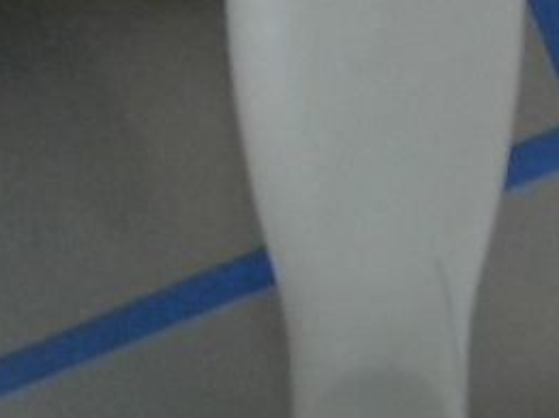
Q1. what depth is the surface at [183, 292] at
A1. 238 mm or so.

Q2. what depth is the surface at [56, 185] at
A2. 225 mm or so.

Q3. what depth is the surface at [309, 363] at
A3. 120 mm or so.

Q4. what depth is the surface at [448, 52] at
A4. 110 mm or so.

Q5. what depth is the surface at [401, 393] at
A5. 118 mm or so.

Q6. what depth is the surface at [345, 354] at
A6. 118 mm or so.

